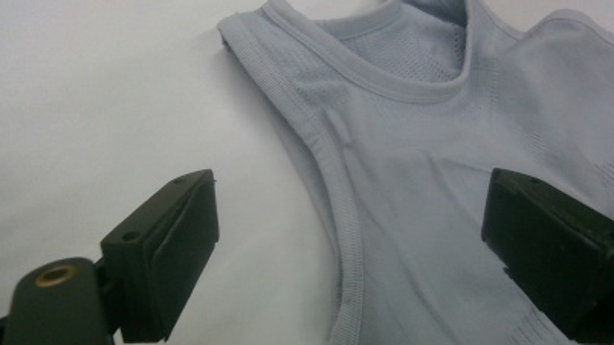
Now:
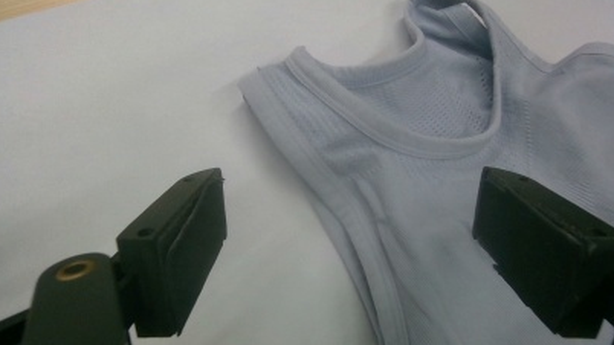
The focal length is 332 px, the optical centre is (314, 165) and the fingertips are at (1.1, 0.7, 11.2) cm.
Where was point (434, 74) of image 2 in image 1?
[407, 32]
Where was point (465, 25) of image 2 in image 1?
out of view
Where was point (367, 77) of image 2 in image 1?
[340, 28]
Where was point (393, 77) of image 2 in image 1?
[365, 31]
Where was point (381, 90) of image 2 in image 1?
[353, 44]
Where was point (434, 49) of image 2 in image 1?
[410, 12]
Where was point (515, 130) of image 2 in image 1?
[482, 85]
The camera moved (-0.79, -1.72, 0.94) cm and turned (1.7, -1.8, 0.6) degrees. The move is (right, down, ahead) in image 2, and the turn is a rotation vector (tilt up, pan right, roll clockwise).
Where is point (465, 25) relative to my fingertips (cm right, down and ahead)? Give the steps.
In image 1: out of view, so can't triangulate
Depth by eye ≈ 25.4 cm
Right of the camera ≈ 11.6 cm
Down from the camera ≈ -10.9 cm
From the fingertips = (right, down, depth) − fingertips = (11.6, -10.9, 25.4) − (1.1, 0.7, 11.2) = (10.5, -11.6, 14.2) cm
Between the fingers? no
